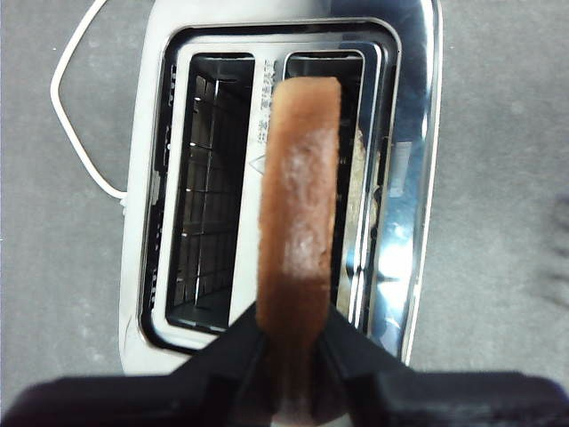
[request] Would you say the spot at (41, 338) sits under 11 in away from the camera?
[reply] no
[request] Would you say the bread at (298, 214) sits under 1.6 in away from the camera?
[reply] no
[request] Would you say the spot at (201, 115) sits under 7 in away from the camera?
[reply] no
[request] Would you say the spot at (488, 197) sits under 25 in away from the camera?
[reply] yes
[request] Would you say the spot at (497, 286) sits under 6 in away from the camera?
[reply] no
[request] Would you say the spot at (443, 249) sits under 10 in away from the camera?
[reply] no
